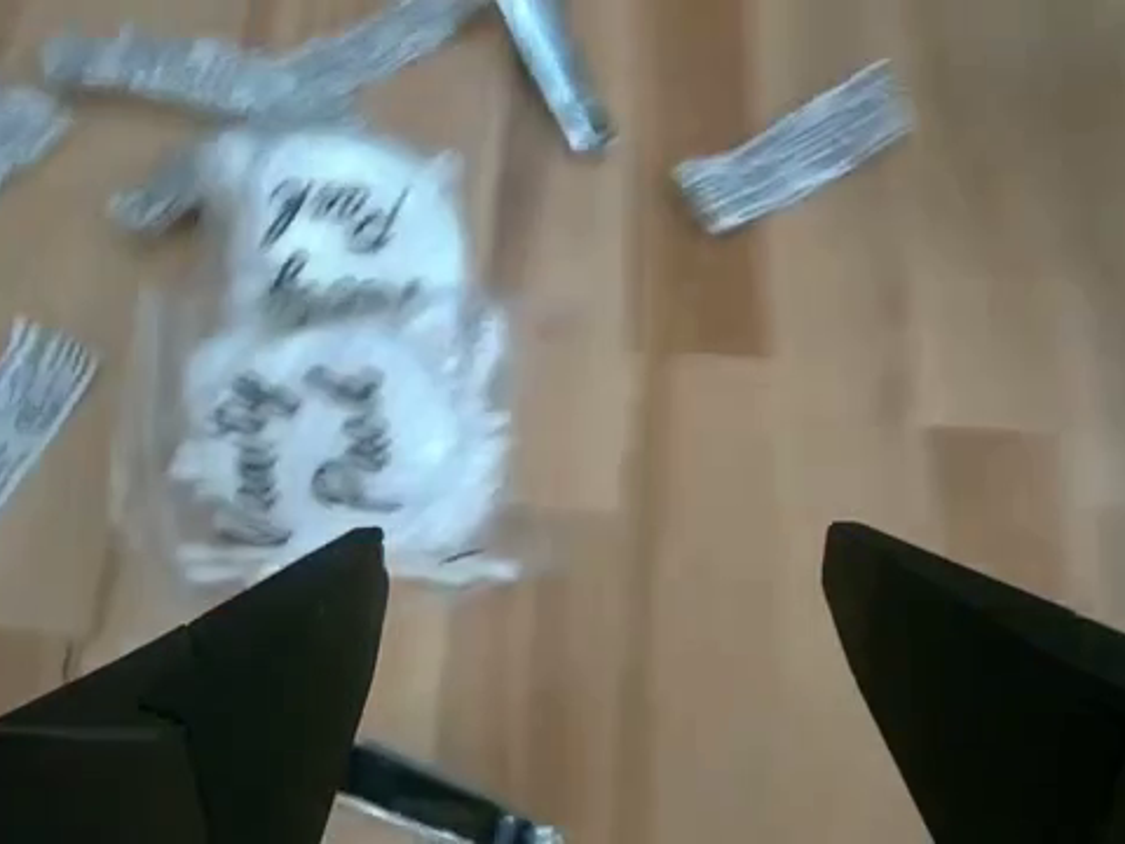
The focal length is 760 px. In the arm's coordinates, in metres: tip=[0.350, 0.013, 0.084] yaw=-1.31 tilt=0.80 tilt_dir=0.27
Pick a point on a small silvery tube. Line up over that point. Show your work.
Small silvery tube: pixel (570, 83)
Spot straight below the gripper: (594, 649)
Offset right in the image ≈ -0.004 m
Offset up in the image ≈ 0.184 m
Image right, in the arm's axes = (cos(yaw), sin(yaw)) = (cos(-1.31), sin(-1.31)) = (0.258, -0.966)
Image up, in the arm's axes = (-sin(yaw), cos(yaw)) = (0.966, 0.258)
Move = offset right × image right + offset up × image up = -0.004 × (0.258, -0.966) + 0.184 × (0.966, 0.258) = (0.177, 0.051) m
Goal = tip + move = (0.350, 0.013) + (0.177, 0.051) = (0.527, 0.064) m
Length of the move = √(0.177² + 0.051²) = 0.184 m
Lined up before moving (within 0.02 m)? 0.184 ≥ 0.02, so no
